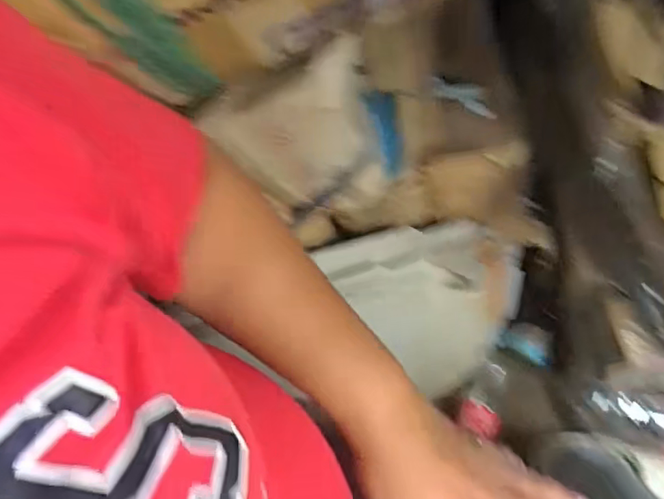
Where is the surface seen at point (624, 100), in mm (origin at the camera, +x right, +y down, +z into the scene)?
(242, -123, 410)

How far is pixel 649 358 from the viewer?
1.804 ft

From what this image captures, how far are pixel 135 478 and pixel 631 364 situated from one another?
22.56 inches

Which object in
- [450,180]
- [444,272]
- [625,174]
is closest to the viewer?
[625,174]

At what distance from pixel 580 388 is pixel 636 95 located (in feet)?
1.445

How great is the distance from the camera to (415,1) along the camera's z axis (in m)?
0.419

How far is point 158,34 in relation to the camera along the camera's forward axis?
0.369 m

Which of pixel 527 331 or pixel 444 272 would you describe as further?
pixel 527 331

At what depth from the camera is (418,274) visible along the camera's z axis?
605 millimetres

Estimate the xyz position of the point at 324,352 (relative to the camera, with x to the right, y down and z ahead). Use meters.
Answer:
(-0.003, 0.060, 0.308)

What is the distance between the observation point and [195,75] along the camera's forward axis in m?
0.414

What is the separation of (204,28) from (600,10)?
354 millimetres

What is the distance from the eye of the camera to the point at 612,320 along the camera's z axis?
22.25 inches

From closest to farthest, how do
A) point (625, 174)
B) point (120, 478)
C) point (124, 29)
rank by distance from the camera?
point (120, 478) < point (124, 29) < point (625, 174)

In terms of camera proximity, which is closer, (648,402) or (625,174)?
(625,174)

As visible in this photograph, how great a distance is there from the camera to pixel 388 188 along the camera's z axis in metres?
0.545

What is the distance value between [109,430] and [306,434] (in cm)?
15.1

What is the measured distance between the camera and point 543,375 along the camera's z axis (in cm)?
72.5

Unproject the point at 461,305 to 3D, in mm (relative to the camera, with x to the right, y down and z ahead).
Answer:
(173, 74, 672)

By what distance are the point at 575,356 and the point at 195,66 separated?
23.59 inches

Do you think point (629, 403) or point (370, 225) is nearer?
point (370, 225)

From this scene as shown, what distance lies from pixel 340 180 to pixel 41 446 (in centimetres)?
37.4

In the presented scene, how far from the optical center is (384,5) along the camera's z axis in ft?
1.361
